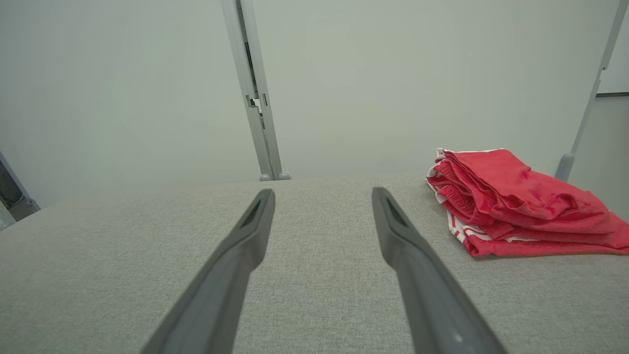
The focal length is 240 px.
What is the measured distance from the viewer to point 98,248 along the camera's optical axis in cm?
33.9

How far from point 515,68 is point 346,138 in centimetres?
50.0

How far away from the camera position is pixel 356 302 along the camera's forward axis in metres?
0.227

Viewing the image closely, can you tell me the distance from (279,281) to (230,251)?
0.198 metres

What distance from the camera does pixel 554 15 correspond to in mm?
580

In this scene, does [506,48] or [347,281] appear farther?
[506,48]

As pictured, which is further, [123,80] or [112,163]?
[112,163]

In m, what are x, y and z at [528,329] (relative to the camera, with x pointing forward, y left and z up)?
(0.188, -0.178, -0.126)

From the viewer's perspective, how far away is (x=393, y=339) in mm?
195

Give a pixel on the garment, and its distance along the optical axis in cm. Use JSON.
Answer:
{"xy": [516, 206], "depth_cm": 23.6}

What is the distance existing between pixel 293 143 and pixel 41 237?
1.954 feet

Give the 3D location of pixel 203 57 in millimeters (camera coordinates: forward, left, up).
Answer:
(684, 309, 338)

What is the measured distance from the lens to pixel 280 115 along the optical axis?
0.742m

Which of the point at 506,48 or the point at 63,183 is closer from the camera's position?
the point at 506,48

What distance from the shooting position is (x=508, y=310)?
8.03 inches

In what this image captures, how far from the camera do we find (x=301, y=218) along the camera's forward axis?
35.0cm

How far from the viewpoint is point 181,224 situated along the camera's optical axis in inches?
14.49

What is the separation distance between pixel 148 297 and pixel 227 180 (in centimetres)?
62.4
